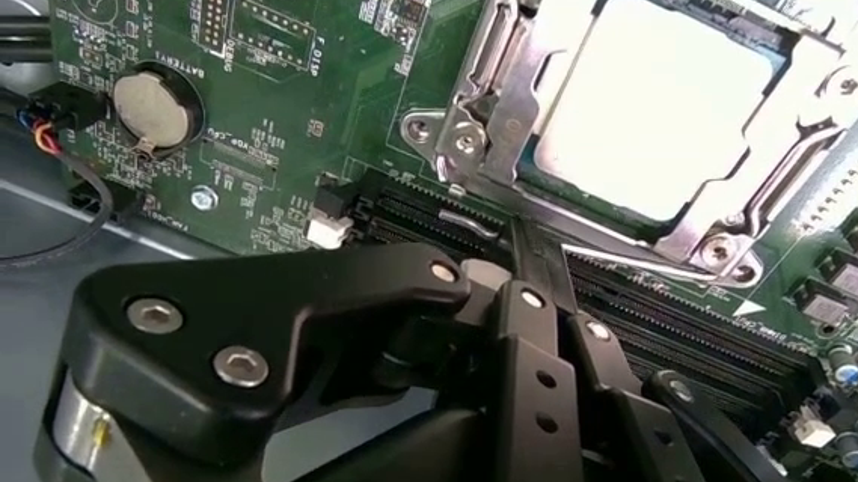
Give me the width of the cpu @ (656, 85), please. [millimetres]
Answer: 43 millimetres.
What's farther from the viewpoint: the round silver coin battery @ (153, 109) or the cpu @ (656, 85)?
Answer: The round silver coin battery.
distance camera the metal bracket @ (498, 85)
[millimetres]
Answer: 137 millimetres.
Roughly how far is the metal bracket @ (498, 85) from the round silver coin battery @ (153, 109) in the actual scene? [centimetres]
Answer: 9.1 centimetres.
